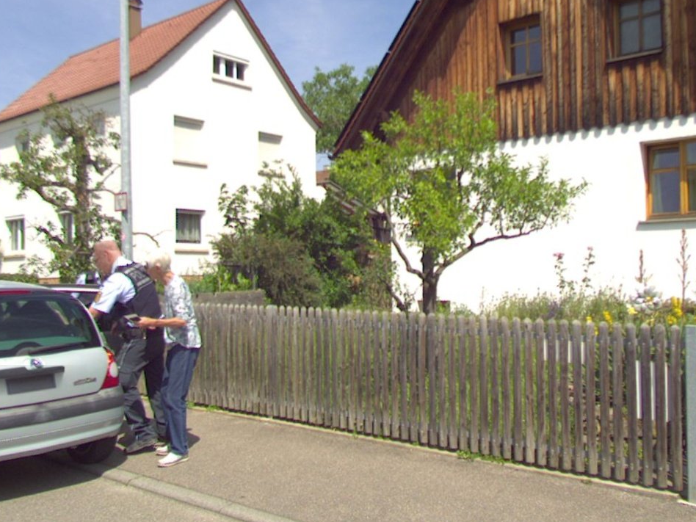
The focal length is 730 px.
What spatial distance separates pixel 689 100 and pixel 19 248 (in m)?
23.4

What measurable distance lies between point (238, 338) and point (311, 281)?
7939 mm

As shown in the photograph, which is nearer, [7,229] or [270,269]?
[270,269]

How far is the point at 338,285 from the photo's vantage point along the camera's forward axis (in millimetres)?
16594

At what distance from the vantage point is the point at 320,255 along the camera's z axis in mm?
16272

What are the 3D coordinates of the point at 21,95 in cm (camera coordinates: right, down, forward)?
(-1372, -675, 3087)

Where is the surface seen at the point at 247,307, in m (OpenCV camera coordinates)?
(-0.96, 0.42, 6.96)

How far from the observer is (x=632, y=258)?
12.3m

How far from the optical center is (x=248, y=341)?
689cm

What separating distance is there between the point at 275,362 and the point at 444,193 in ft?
8.85

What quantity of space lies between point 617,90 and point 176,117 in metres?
15.6

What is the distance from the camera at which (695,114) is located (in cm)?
1169

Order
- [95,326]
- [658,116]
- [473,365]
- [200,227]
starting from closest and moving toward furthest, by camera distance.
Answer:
1. [95,326]
2. [473,365]
3. [658,116]
4. [200,227]

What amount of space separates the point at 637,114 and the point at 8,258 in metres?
22.9

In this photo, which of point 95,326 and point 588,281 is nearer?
point 95,326

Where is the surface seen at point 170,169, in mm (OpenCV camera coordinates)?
(-5700, -2865, 23644)

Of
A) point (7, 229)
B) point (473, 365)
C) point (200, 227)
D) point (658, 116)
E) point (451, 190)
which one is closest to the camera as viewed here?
point (451, 190)

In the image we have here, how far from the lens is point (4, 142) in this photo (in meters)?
27.4

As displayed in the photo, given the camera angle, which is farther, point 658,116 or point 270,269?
point 270,269

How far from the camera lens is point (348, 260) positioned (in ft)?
51.7

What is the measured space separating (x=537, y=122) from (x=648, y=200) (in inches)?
95.3

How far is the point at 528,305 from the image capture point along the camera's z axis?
39.1ft

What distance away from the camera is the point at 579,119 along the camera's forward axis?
1292cm
